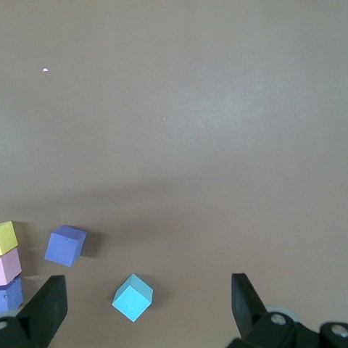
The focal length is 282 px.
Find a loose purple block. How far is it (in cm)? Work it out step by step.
Position in the image: (65, 246)
Edges: (59, 263), (71, 226)
Size in the image = √((71 − 59)² + (263 − 226)²) = 39 px
Real size ≈ 8.0 cm
Depth = focal length × real size ÷ size in the image = 282 × 8.0 ÷ 39 = 57.8 cm
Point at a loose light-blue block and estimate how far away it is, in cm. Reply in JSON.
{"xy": [132, 298], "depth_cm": 58.7}
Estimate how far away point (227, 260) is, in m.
0.633
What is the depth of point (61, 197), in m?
0.626
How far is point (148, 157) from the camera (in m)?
0.611
